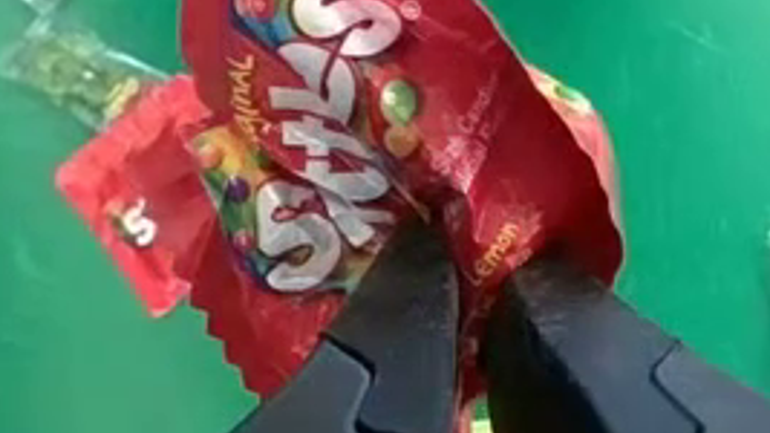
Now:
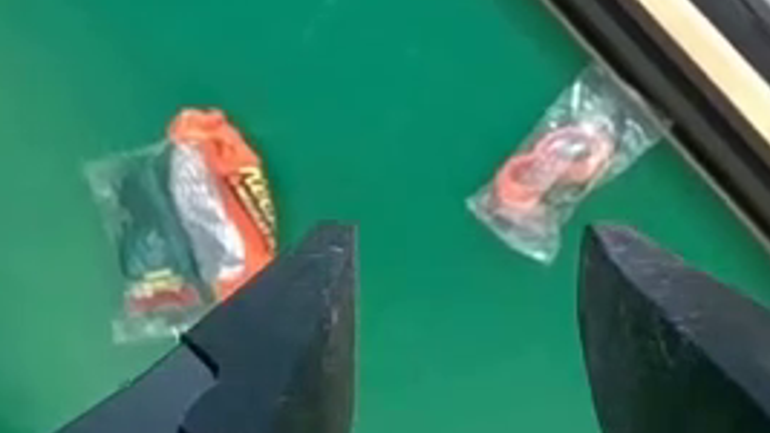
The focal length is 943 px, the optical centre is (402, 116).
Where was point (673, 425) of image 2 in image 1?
on the gripper
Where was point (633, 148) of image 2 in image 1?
out of view
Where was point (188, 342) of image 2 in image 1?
on the gripper
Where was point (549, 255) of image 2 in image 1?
out of view
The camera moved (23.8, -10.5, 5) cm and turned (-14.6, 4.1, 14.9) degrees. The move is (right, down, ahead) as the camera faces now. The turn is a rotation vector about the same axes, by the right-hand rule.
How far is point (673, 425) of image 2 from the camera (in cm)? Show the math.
In image 1: it moves with the camera, so can't triangulate
Depth ≈ 8.0 cm
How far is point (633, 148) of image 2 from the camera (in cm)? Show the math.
In image 1: out of view, so can't triangulate
Depth ≈ 35.3 cm
